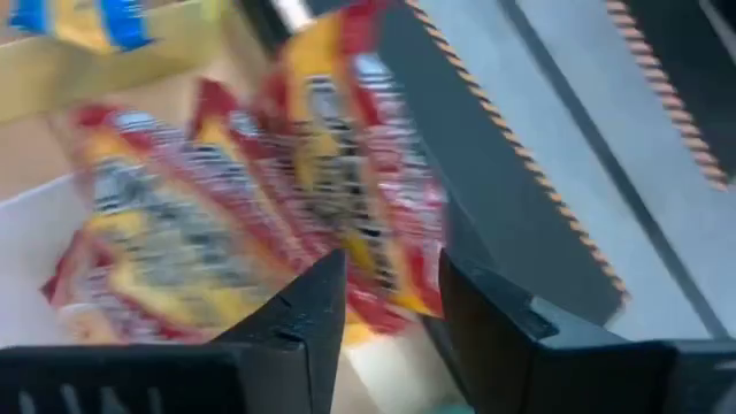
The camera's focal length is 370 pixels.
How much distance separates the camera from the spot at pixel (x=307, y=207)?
16.6 cm.
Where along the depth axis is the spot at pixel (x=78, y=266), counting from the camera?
16.5 cm.
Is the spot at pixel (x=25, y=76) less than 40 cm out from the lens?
Yes.
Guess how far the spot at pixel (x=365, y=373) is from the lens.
23.7 cm.
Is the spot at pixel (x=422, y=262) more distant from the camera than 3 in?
Yes.
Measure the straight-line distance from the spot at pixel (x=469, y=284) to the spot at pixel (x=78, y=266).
17.1 cm.
